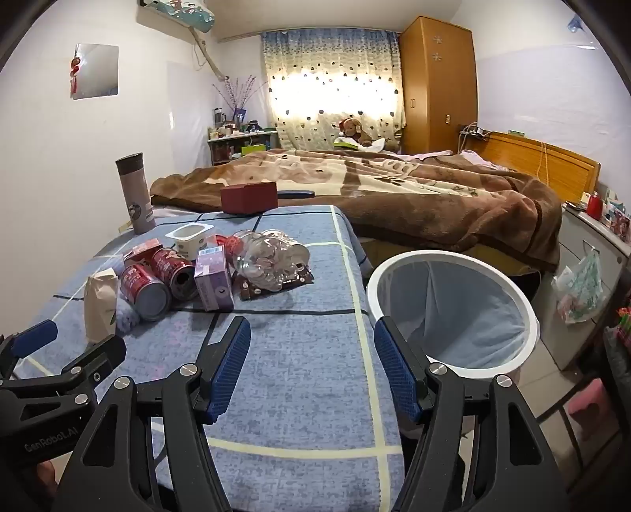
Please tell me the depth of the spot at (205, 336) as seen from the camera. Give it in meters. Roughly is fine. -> 0.23 meters
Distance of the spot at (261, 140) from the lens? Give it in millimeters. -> 2274 millimeters
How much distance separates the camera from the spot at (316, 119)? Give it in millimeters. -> 2392 millimeters
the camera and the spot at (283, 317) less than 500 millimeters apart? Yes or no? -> yes
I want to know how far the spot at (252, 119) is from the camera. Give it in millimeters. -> 2399 millimeters
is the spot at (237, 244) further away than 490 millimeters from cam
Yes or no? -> no
